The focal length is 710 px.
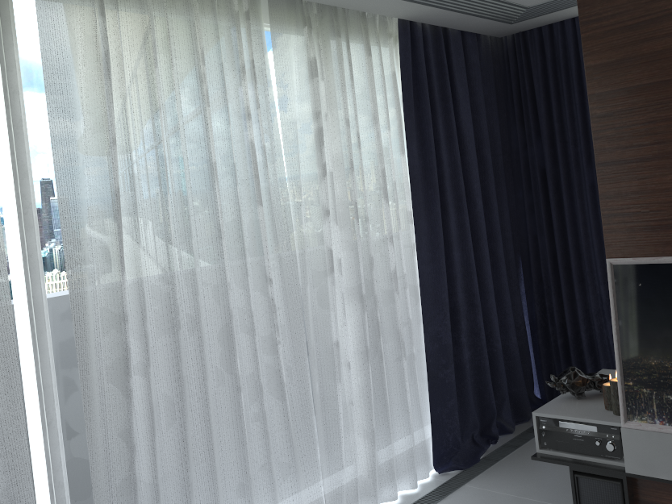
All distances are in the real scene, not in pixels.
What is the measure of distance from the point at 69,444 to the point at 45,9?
161 cm

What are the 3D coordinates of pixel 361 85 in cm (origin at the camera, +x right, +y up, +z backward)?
(13, 89, -373)

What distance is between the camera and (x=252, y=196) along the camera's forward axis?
3121 millimetres

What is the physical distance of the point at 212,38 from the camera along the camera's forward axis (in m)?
3.02

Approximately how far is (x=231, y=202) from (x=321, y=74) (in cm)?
87

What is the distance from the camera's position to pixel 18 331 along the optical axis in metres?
2.55

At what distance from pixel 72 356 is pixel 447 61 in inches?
110

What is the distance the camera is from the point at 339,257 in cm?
353

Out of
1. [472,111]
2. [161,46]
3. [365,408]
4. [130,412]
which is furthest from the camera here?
[472,111]

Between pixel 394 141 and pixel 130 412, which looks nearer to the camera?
pixel 130 412

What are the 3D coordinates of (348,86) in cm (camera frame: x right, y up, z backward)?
(6, 86, -366)

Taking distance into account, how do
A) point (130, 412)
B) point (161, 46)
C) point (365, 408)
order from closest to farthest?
point (130, 412), point (161, 46), point (365, 408)

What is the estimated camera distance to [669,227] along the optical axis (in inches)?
111

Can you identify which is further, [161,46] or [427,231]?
[427,231]

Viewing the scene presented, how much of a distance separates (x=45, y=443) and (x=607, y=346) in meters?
3.38

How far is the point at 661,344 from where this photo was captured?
2880 mm

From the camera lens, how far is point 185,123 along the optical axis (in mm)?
2947

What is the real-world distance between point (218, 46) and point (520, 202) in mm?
2560

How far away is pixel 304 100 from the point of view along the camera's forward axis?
341 cm

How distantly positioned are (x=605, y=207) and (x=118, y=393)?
2074 mm

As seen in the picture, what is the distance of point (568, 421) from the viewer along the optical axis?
324 centimetres

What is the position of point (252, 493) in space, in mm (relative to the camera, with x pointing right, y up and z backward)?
(-351, -1005, -3052)

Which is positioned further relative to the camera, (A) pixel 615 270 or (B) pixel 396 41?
(B) pixel 396 41
